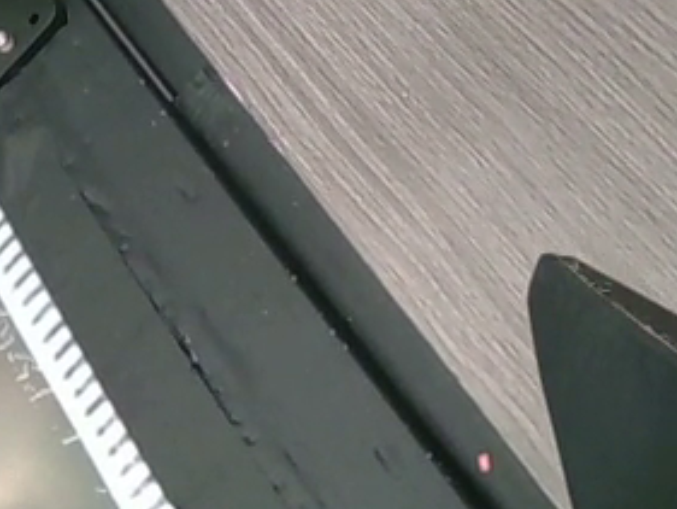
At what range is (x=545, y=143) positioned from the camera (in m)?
0.370

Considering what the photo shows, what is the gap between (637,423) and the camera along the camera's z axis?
0.111 metres

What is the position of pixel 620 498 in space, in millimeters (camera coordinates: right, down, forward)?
(33, 28, 117)

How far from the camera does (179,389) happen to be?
1.371 feet

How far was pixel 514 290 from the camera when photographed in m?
0.368

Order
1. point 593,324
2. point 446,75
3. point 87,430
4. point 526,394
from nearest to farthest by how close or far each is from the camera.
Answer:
point 593,324 → point 526,394 → point 446,75 → point 87,430

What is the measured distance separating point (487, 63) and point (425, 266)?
0.086 m

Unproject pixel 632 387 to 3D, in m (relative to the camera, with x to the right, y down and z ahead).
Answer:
(0.033, 0.015, 0.112)

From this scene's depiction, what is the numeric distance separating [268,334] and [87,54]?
178 millimetres

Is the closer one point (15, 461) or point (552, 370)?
point (552, 370)

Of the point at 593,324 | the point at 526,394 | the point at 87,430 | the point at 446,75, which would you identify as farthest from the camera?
the point at 87,430

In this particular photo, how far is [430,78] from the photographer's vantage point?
1.289ft

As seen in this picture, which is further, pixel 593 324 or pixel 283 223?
pixel 283 223

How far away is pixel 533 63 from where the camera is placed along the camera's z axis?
37.6 centimetres

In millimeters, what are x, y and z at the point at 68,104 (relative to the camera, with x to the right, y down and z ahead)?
(-137, -76, 467)

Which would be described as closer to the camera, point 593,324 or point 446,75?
point 593,324

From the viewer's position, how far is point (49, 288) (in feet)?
1.491

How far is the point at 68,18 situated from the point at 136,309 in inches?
6.38

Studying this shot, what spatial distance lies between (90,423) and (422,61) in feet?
0.725

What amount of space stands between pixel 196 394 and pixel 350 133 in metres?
0.131

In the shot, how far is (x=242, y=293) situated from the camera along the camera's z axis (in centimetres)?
41.3

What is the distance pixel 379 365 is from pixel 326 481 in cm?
5.0

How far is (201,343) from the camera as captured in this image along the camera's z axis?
41.7 centimetres
